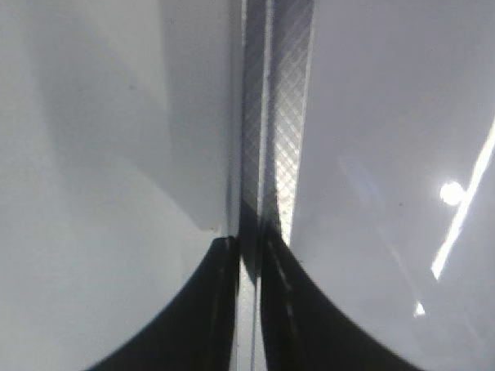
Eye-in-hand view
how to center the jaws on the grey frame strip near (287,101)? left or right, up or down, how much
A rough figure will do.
Approximately 0 in right and 2 in up.
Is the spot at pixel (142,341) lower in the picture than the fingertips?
Yes.
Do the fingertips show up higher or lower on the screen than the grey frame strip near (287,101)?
In the shot, the fingertips appear lower than the grey frame strip near (287,101).
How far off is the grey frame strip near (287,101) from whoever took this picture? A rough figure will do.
4 in or so.
